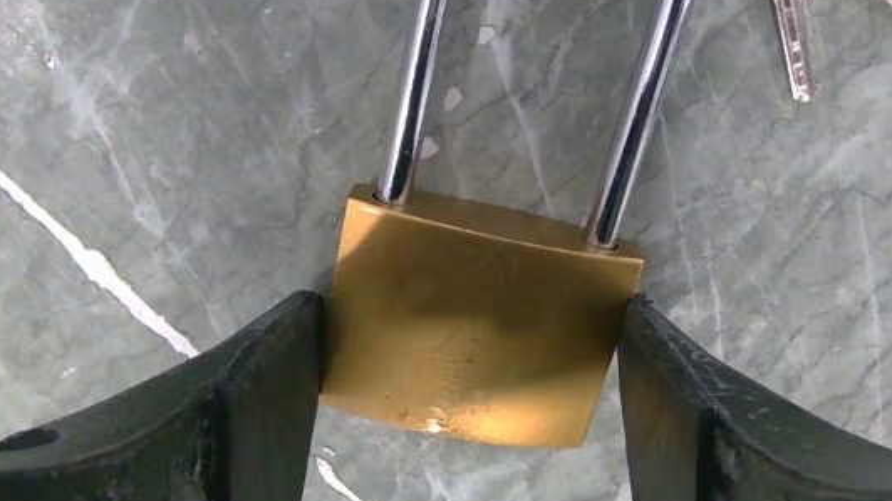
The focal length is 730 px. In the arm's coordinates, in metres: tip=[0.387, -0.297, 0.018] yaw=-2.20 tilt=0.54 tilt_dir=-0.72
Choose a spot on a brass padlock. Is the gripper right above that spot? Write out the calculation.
Brass padlock: at (483, 292)
Going straight down, the gripper lands at: (475, 307)
Error right in the picture ~ 0.001 m
Error up in the picture ~ 0.008 m
Picture right, in the arm's axes = (cos(yaw), sin(yaw)) = (cos(-2.20), sin(-2.20)) = (-0.589, -0.808)
Picture up, in the arm's axes = (-sin(yaw), cos(yaw)) = (0.808, -0.589)
Move = error right * picture right + error up * picture up = 0.001 * (-0.589, -0.808) + 0.008 * (0.808, -0.589) = (0.006, -0.006) m
Target = tip + move = (0.387, -0.297) + (0.006, -0.006) = (0.393, -0.303) m
Length of the move = sqrt(0.006**2 + (-0.006)**2) = 0.008 m
Lined up (within 0.02 m)? 0.008 < 0.02, so yes
